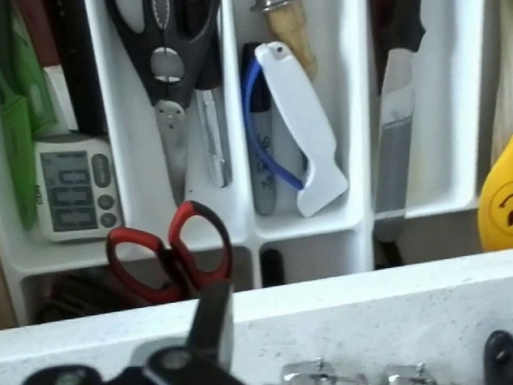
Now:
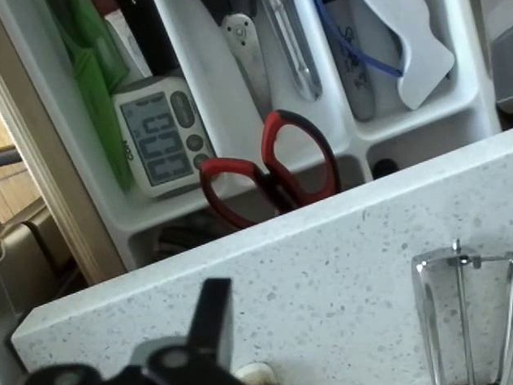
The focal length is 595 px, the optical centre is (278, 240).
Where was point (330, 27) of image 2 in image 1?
[251, 132]
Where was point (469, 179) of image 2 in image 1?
[341, 311]
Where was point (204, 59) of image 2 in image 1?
[131, 131]
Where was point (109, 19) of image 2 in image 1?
[47, 70]
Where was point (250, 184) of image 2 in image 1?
[151, 254]
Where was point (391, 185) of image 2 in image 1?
[277, 298]
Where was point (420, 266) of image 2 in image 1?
[289, 376]
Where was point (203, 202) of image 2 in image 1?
[103, 260]
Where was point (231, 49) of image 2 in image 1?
[159, 128]
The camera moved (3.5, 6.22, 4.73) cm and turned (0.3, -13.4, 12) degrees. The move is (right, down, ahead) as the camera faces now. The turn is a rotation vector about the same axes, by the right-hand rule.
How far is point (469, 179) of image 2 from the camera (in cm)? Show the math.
Match in image 1: (341, 311)
Lens distortion: small
With the camera's turn undone = (341, 311) rotated by (-0.3, 13.4, -12) degrees = (502, 288)
Parallax in y = 288 - 179 = 109 px
Pixels from centre = 288 - 240 = 48 px
Depth = (focal length * move down - pixels from centre * move ahead) / parallax = (595 * 6.22 - 48 * 4.73) / 109 = (3700.9 - 227.04) / 109 = 3473.86 / 109 = 31.9 cm
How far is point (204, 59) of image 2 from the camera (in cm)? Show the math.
Match in image 1: (131, 131)
Lens distortion: small
With the camera's turn undone = (131, 131) rotated by (-0.3, 13.4, -12) degrees = (254, 155)
Parallax in y = 155 - 59 = 96 px
Pixels from centre = 155 - 240 = -85 px
Depth = (focal length * move down - pixels from centre * move ahead) / parallax = (595 * 6.22 - (-85) * 4.73) / 96 = (3700.9 - (-402.05)) / 96 = 4102.95 / 96 = 42.7 cm
